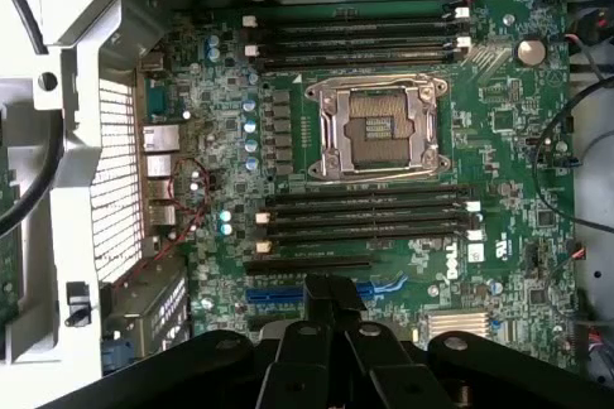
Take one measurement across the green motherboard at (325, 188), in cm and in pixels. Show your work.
True size ~ 25.9 cm
Edges: (175, 194), (531, 182)
Apparent size = sqrt((531 - 175)**2 + (194 - 182)**2) = 356 px
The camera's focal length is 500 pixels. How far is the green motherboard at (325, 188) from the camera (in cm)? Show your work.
Distance from the camera = focal length * true size / apparent size = 500 * 25.9 / 356 = 36.4 cm
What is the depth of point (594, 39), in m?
0.339
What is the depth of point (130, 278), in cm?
30.1
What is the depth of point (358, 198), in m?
0.361
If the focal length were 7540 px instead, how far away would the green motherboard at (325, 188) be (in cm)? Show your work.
Distance from the camera = focal length * true size / apparent size = 7540 * 25.9 / 356 = 548.6 cm
